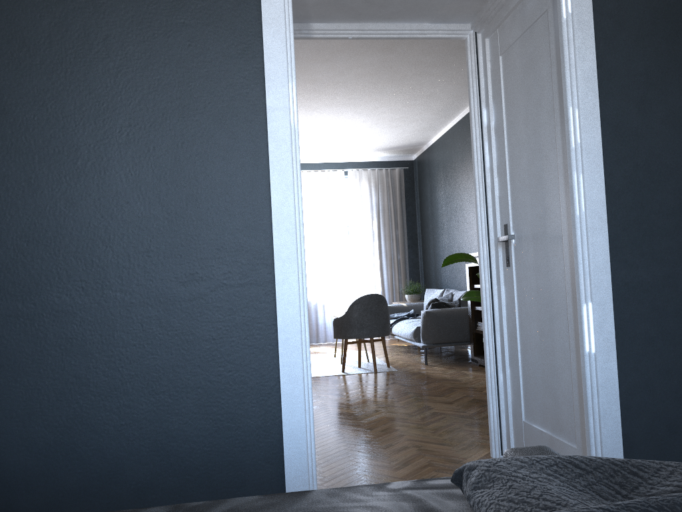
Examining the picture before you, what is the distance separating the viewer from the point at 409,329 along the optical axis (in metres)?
6.95

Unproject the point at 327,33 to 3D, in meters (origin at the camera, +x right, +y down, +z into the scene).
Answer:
(-0.07, -1.17, 2.97)

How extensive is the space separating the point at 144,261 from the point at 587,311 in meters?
1.52

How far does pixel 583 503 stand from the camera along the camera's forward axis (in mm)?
715

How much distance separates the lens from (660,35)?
7.12 feet

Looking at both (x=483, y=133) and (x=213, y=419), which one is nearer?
(x=213, y=419)

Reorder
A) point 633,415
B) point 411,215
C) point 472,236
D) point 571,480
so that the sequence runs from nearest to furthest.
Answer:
point 571,480 → point 633,415 → point 472,236 → point 411,215

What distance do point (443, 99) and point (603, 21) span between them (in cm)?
483

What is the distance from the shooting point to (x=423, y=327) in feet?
21.1

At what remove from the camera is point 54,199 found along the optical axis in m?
1.88

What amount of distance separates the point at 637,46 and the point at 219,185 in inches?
62.6

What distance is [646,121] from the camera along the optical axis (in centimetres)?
215

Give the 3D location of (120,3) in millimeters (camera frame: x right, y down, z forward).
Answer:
(-720, -857, 1931)

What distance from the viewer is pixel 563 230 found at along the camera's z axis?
234 centimetres

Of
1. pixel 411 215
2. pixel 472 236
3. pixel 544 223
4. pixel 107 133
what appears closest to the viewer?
pixel 107 133

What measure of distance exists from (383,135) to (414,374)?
386 cm

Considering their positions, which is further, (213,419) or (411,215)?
(411,215)

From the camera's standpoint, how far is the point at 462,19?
118 inches

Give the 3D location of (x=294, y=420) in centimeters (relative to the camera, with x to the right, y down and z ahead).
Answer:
(-15, 50, 192)

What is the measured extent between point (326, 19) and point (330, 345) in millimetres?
6684

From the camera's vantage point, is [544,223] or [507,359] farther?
[507,359]

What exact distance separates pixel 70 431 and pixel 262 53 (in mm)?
1372

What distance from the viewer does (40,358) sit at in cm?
186
